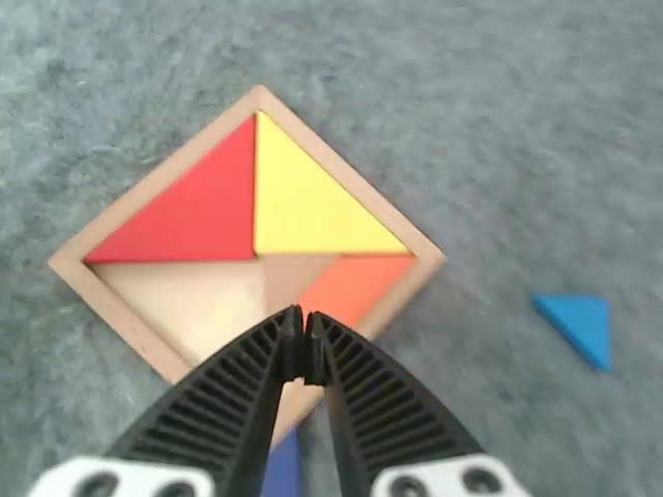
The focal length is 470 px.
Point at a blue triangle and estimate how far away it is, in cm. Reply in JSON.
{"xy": [576, 324], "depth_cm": 21.5}
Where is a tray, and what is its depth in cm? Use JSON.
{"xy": [198, 295], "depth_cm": 20.5}
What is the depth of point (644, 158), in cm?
24.5
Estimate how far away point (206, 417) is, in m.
0.088
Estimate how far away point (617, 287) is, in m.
0.230
